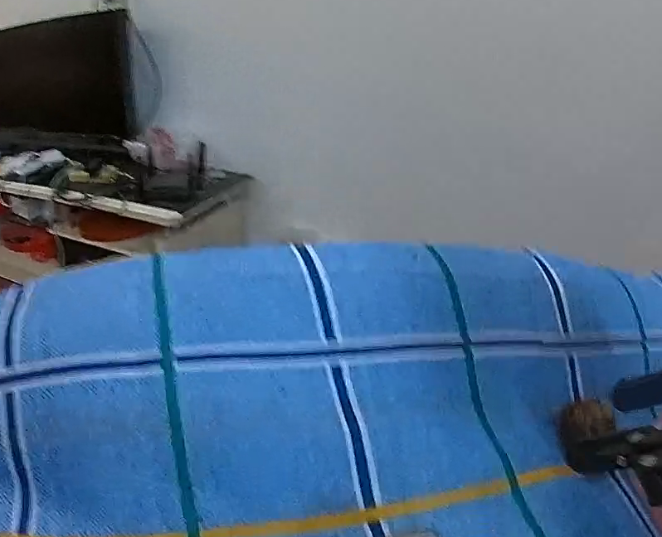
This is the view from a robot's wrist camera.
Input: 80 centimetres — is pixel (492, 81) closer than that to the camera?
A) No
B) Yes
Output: A) No
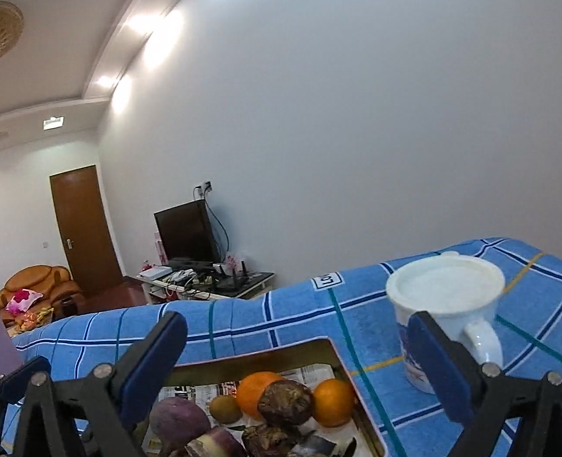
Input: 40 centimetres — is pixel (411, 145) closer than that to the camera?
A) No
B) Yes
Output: A) No
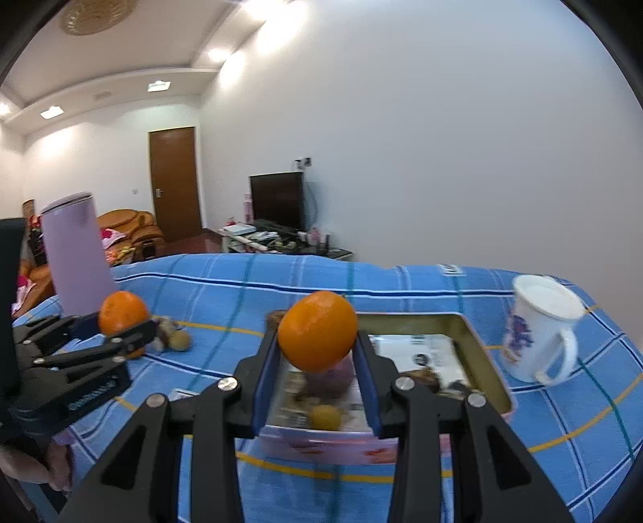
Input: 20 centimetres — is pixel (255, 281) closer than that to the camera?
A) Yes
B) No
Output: B) No
